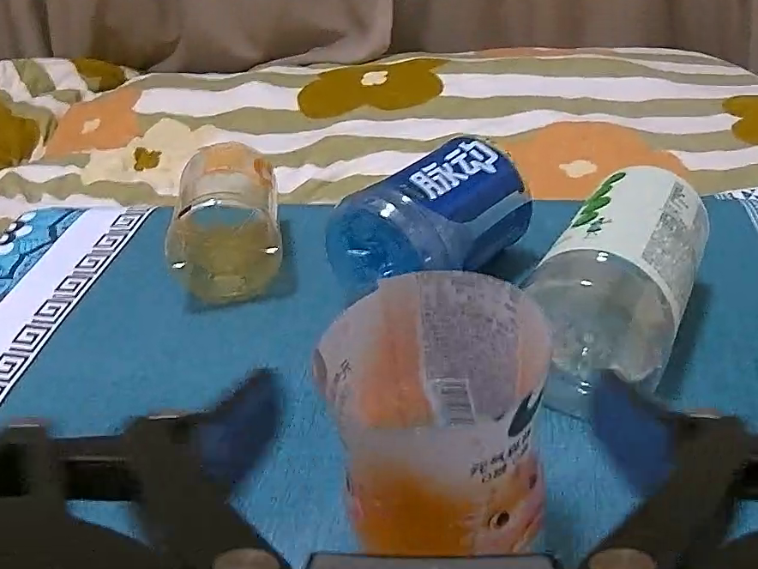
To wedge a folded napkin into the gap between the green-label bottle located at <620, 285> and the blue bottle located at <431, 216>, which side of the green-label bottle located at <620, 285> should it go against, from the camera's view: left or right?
left
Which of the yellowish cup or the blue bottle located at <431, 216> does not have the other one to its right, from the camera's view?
the blue bottle
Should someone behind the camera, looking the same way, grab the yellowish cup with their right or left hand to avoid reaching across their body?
left
